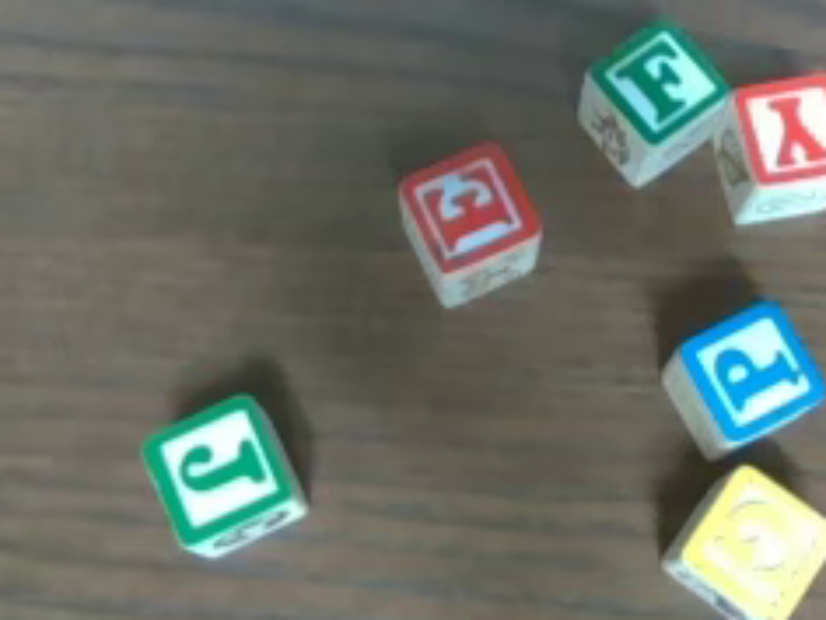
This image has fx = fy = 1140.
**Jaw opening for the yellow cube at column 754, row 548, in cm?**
Roughly 3 cm.

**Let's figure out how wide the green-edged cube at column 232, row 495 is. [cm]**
Roughly 3 cm.

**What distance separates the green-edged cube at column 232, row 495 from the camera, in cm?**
Roughly 28 cm.

